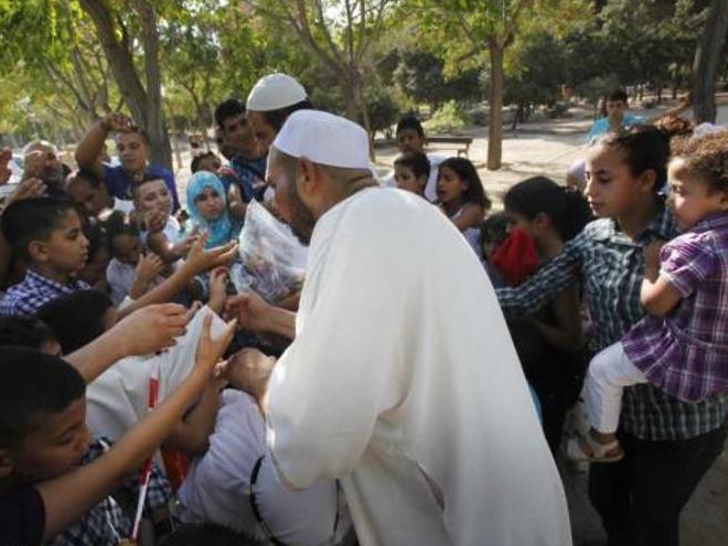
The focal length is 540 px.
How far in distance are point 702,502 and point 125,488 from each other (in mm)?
2827

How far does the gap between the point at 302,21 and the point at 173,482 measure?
349 inches

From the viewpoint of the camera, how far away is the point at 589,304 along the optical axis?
219 centimetres

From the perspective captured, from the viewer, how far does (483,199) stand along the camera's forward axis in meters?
4.08

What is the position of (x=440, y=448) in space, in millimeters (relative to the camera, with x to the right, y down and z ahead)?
(204, 472, 1474)

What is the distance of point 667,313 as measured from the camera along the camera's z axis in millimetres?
1807

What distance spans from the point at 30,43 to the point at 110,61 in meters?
0.98

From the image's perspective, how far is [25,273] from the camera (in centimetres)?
269

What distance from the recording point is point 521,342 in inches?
97.8

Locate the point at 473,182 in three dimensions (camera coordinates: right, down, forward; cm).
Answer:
(81, -67, 406)

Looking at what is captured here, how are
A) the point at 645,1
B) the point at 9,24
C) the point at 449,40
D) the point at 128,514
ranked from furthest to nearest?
the point at 645,1
the point at 449,40
the point at 9,24
the point at 128,514

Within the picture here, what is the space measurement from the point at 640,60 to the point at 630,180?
33.9m

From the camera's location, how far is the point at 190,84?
18.3 metres

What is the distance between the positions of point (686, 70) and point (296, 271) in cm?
3580

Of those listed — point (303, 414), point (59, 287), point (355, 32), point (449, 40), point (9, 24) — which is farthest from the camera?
point (449, 40)

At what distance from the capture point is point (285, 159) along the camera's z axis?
1657mm

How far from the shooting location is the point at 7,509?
1.29m

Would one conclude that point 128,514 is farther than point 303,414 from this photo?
Yes

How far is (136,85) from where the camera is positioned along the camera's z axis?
6.10 m

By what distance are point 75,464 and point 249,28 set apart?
44.1 ft

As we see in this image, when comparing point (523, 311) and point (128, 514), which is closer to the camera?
point (128, 514)

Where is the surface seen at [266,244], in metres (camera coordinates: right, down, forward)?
(-0.45, -0.13, 2.47)
